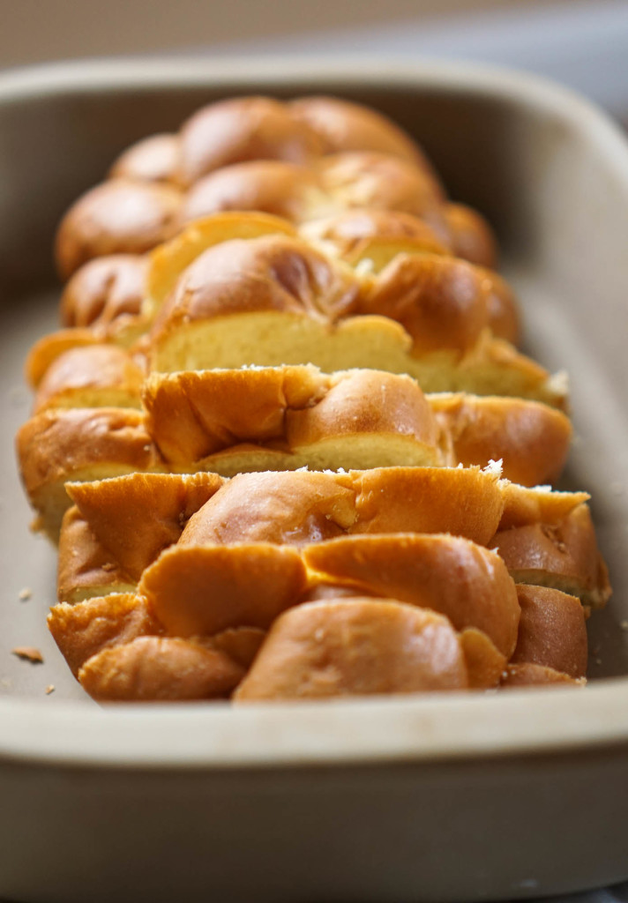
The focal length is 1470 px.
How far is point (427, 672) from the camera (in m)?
0.307
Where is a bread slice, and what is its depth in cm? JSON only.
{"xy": [316, 518], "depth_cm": 34.0}
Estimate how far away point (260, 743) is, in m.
0.288
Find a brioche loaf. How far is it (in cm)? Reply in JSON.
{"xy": [271, 413], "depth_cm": 36.7}
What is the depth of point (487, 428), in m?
0.393
